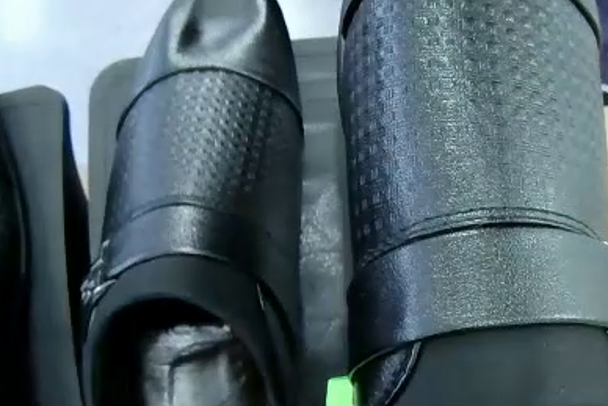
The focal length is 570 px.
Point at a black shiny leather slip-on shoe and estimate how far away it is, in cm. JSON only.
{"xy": [193, 287], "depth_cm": 16.7}
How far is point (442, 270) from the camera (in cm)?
10.8
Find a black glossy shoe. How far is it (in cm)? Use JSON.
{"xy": [489, 292], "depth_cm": 10.4}
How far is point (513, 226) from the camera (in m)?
0.108
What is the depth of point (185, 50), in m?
0.225
